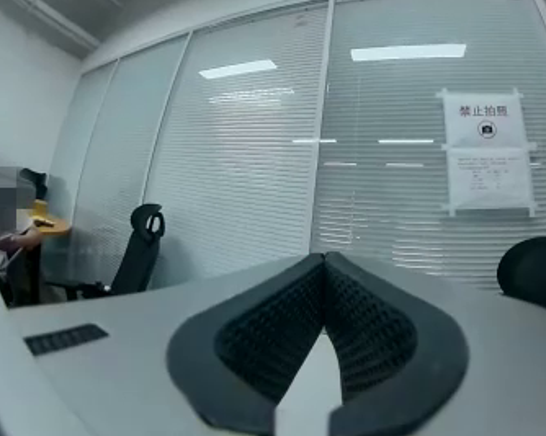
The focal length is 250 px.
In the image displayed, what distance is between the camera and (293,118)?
40.77 inches

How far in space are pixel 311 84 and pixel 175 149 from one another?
863mm

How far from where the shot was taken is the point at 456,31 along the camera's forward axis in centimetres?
65.7

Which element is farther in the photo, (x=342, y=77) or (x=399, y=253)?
(x=342, y=77)

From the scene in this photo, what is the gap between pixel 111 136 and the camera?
1.794m

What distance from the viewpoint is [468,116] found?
26.46 inches

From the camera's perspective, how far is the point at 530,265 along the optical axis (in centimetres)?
36.1

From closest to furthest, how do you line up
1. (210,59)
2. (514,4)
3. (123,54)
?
(514,4) → (210,59) → (123,54)

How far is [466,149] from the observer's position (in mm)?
686

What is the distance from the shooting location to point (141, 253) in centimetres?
115.3

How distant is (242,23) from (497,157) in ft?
5.111

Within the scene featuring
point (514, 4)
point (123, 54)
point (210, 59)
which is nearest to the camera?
point (514, 4)

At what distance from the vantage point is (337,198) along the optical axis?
0.941m

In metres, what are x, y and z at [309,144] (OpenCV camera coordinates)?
(0.148, -0.302, 0.996)

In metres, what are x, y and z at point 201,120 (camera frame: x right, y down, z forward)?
(-0.411, -0.517, 1.310)

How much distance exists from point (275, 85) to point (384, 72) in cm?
53.4

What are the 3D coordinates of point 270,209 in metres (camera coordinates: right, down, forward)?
(-0.011, -0.033, 1.079)

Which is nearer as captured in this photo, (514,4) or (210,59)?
(514,4)

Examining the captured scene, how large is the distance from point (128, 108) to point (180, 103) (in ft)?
2.095

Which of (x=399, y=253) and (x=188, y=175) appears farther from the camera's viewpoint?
(x=188, y=175)

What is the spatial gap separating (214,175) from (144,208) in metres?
0.391

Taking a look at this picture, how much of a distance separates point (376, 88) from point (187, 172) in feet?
3.436

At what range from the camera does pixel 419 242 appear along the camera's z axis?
0.793 m
